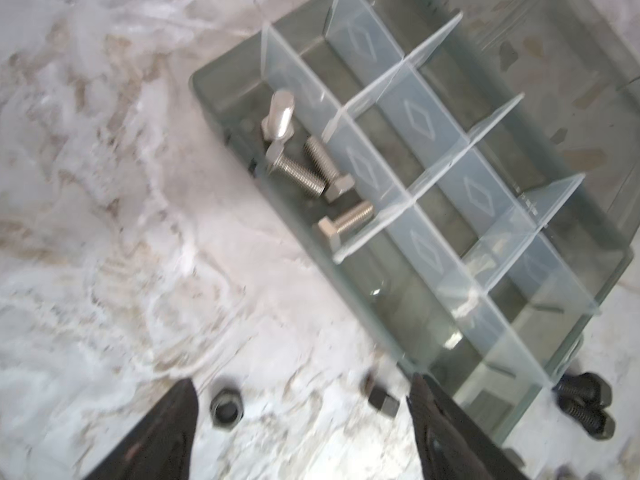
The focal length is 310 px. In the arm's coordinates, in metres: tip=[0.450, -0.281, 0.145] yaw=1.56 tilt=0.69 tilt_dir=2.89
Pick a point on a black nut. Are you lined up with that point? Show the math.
Black nut: pixel (227, 405)
Going straight down, the gripper lands at: (268, 334)
Gap right in the picture ≈ -0.028 m
Gap up in the picture ≈ -0.041 m
Picture right, in the arm's axes = (cos(yaw), sin(yaw)) = (cos(1.56), sin(1.56)) = (0.011, 1.000)
Picture up, in the arm's axes = (-sin(yaw), cos(yaw)) = (-1.000, 0.011)
Move = gap right · picture right + gap up · picture up = -0.028 · (0.011, 1.000) + (-0.041) · (-1.000, 0.011) = (0.041, -0.028) m
Target = tip + move = (0.450, -0.281) + (0.041, -0.028) = (0.491, -0.309) m
Length of the move = √(0.041² + (-0.028)²) = 0.050 m
Lined up (within 0.02 m)? 0.050 ≥ 0.02, so no
